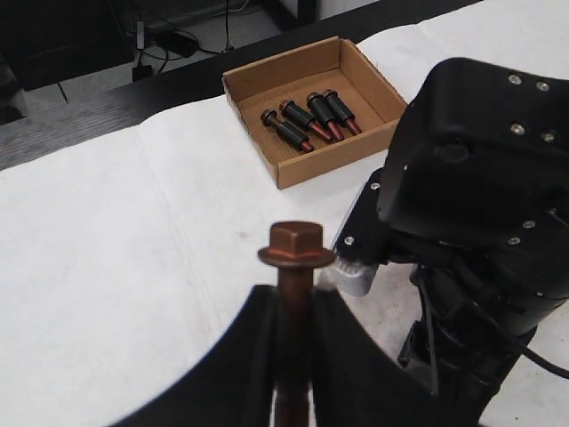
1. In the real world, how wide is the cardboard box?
0.162 m.
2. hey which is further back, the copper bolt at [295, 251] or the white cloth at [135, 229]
The white cloth.
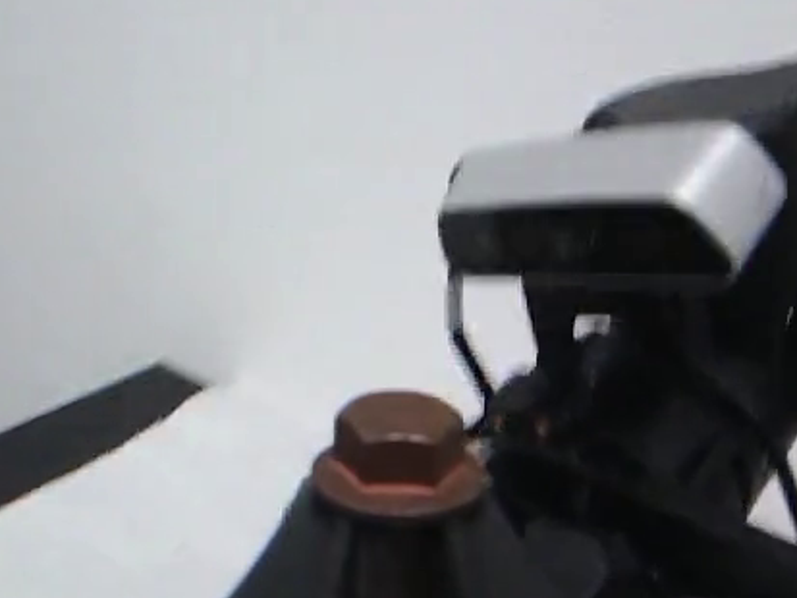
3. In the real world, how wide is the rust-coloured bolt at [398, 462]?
0.019 m.
